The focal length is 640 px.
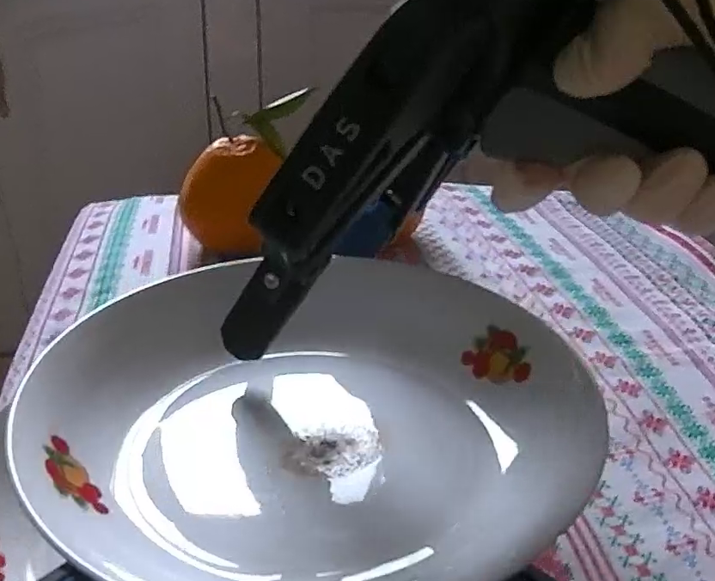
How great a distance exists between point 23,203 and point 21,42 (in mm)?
282

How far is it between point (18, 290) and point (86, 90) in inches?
15.34

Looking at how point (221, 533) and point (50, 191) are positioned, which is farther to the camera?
point (50, 191)

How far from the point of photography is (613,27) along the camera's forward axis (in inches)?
6.36

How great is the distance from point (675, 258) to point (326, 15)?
72.3cm

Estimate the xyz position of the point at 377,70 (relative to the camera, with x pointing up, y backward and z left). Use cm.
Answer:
(5.6, -15.7, -0.6)

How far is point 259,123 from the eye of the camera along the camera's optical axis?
1.373 feet

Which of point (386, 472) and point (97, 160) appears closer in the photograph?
point (386, 472)

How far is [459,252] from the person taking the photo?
0.463m

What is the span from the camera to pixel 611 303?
1.347 ft

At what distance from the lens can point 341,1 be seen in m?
0.986

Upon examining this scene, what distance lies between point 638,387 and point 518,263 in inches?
5.90

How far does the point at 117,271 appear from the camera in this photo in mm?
409

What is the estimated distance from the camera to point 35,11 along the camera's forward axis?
0.851m

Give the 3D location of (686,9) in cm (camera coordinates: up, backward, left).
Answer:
(8.5, -15.4, -9.4)

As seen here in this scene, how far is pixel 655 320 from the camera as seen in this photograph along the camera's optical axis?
1.305ft

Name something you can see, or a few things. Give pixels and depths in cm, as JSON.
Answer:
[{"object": "table", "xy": [695, 437], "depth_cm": 29.1}]

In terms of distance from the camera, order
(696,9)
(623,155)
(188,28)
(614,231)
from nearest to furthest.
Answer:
(696,9), (623,155), (614,231), (188,28)
